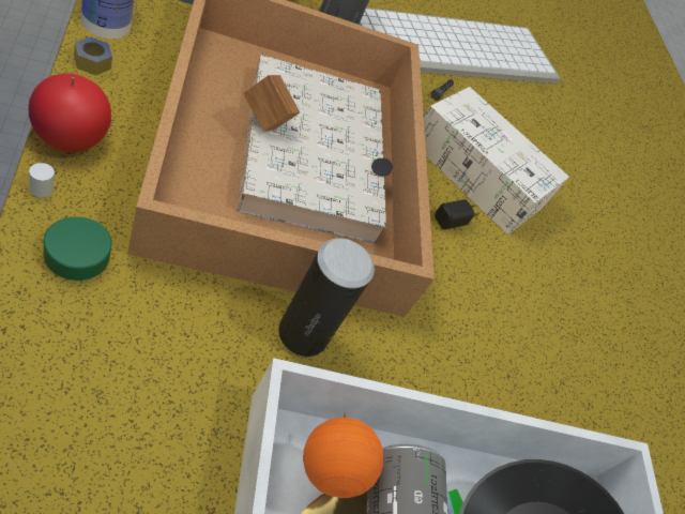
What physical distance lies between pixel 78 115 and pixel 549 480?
562 millimetres

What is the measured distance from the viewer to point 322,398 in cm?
63.5

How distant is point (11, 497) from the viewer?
0.539 meters

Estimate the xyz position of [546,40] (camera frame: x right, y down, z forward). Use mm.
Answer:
(364, -387, 1260)

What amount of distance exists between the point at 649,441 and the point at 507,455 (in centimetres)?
19.8

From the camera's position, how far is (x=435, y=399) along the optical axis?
63.4 centimetres

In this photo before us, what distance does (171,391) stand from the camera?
0.633 metres

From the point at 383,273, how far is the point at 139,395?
0.262 metres

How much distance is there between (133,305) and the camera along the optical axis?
26.37 inches

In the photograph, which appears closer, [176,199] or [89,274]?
[89,274]

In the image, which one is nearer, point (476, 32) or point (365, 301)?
point (365, 301)

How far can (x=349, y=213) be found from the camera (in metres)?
0.790

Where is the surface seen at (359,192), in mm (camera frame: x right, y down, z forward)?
(19, -75, 815)

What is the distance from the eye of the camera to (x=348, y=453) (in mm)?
538

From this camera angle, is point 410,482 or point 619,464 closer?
point 410,482

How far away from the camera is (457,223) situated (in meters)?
0.872

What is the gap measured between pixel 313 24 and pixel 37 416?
0.601 metres
